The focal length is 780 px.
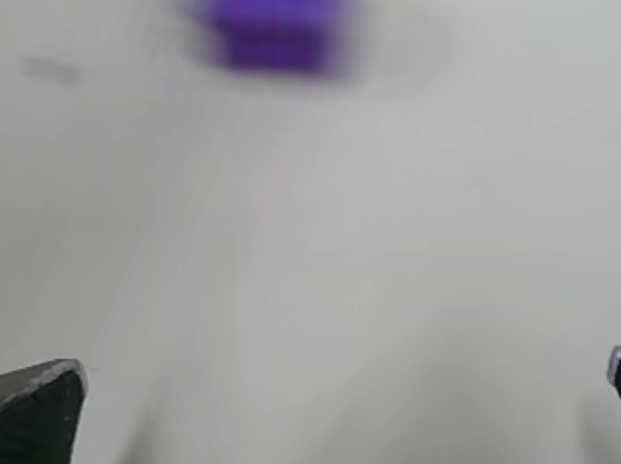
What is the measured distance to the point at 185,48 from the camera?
0.616ft

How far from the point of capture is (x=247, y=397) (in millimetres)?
129

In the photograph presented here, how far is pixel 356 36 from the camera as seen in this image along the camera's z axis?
187mm

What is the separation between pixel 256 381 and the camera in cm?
13.1

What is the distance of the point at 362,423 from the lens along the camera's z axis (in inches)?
4.95

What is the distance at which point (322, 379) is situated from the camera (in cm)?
13.1
